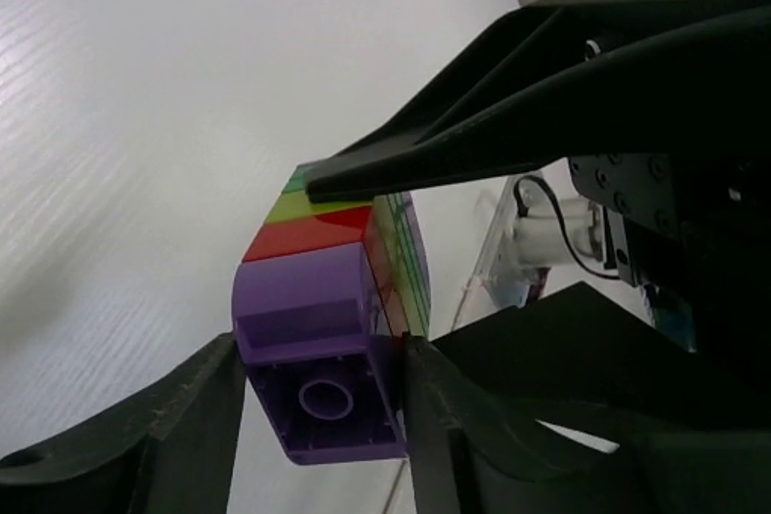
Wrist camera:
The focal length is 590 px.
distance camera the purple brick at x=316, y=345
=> about 13.3 centimeters
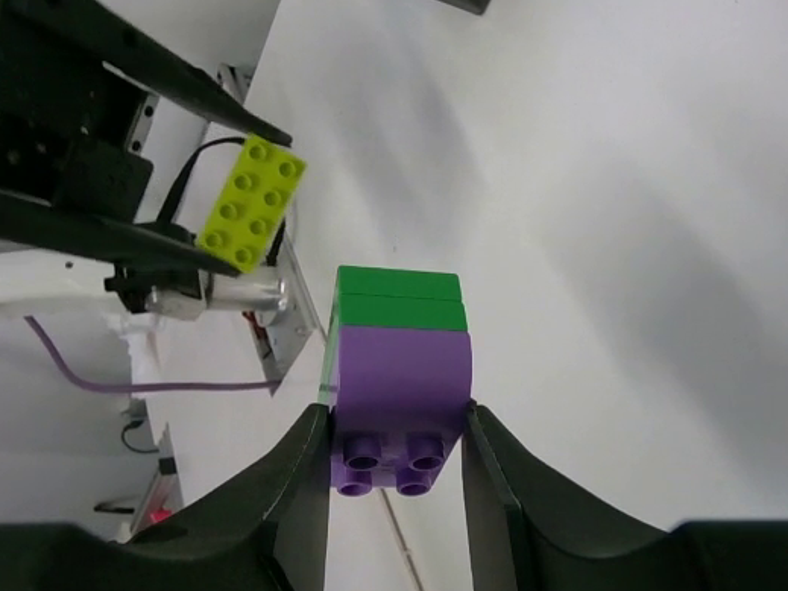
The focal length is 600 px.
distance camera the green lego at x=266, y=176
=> about 29.3 centimeters
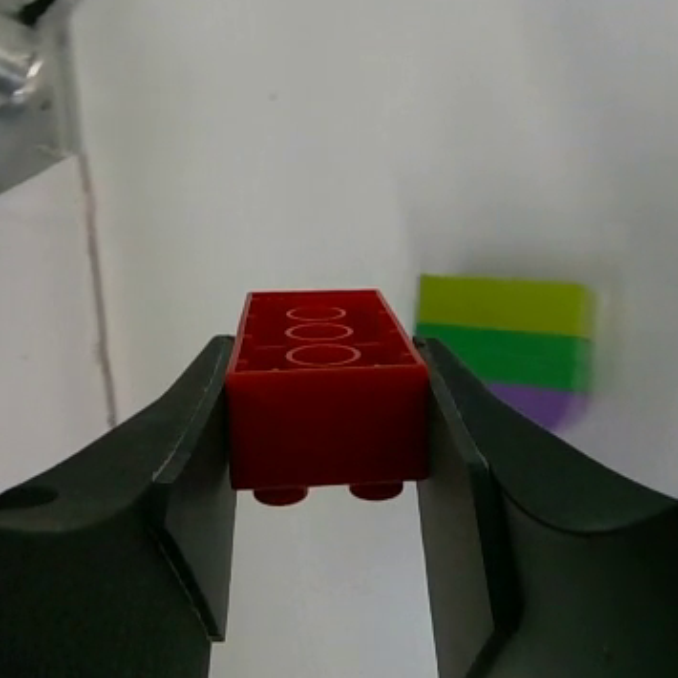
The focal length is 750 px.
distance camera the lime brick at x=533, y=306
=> about 27.6 centimeters
